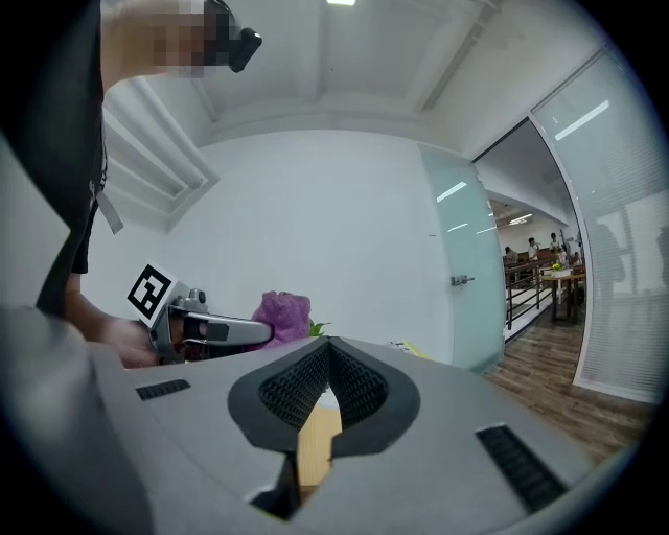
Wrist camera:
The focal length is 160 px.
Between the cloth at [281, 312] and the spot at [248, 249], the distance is 1070 mm.
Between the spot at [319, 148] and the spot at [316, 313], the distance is 1386 mm.
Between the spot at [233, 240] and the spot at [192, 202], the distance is 611 mm.
